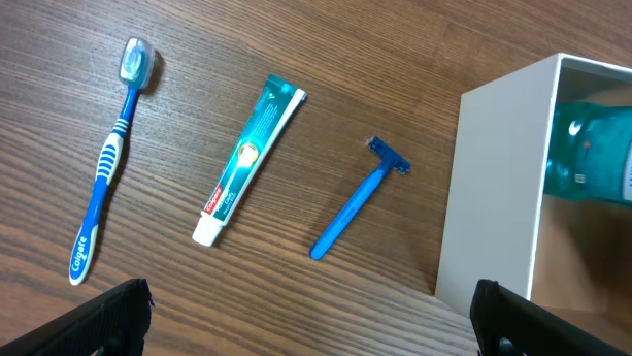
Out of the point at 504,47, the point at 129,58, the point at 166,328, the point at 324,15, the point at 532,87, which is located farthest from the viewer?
the point at 504,47

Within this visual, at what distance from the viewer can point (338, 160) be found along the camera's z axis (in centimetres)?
28.2

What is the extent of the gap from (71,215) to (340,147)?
21.4 centimetres

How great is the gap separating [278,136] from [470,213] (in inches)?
6.35

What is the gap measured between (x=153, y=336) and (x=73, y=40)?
23.4 cm

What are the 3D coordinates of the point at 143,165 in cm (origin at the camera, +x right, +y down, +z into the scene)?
(-13.3, -1.0, 25.6)

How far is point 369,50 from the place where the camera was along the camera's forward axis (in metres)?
0.288

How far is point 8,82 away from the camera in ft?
0.793

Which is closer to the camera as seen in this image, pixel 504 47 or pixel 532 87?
pixel 532 87

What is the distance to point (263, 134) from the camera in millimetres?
258

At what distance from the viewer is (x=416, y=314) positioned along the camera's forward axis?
11.48 inches

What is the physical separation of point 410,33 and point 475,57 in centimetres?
6.5

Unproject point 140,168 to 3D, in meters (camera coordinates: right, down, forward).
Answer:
(-0.135, -0.007, 0.256)

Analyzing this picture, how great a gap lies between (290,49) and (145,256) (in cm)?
20.1

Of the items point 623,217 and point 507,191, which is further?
point 623,217

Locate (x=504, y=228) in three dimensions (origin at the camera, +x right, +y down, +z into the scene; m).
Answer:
(0.121, 0.032, 0.215)

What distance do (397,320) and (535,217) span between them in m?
0.150

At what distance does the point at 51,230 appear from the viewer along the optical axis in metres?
0.245

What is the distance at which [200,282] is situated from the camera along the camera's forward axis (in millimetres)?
262

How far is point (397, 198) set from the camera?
0.290 metres

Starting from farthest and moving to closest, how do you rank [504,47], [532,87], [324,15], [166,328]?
1. [504,47]
2. [324,15]
3. [166,328]
4. [532,87]

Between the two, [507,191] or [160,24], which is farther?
[160,24]

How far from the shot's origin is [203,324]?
262mm
